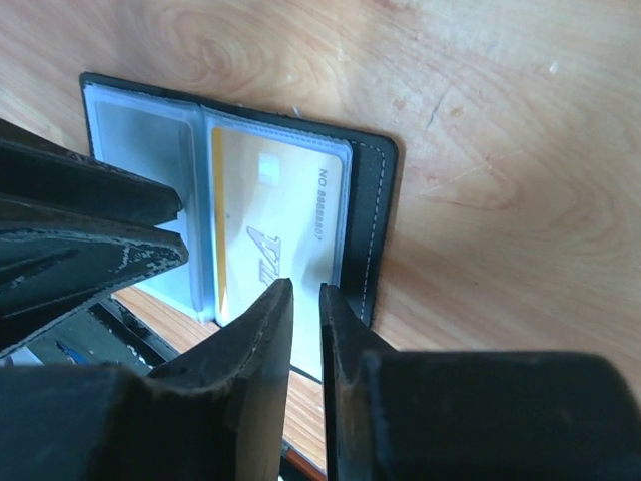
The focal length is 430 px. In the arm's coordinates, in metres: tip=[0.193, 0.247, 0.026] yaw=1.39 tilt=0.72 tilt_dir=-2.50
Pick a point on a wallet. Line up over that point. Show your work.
Wallet: at (280, 179)
Going straight down, the gripper lands at: (314, 282)
Gap right in the picture ≈ -0.013 m
Gap up in the picture ≈ 0.036 m
Picture right, in the arm's axes = (cos(yaw), sin(yaw)) = (cos(1.39), sin(1.39)) = (0.180, 0.984)
Picture up, in the arm's axes = (-sin(yaw), cos(yaw)) = (-0.984, 0.180)
Move = gap right * picture right + gap up * picture up = -0.013 * (0.180, 0.984) + 0.036 * (-0.984, 0.180) = (-0.038, -0.006) m
New position = tip + move = (0.193, 0.247) + (-0.038, -0.006) = (0.155, 0.241) m
Length of the move = sqrt((-0.038)^2 + (-0.006)^2) = 0.038 m
Lined up to begin with (within 0.02 m)? 0.038 >= 0.02, so no
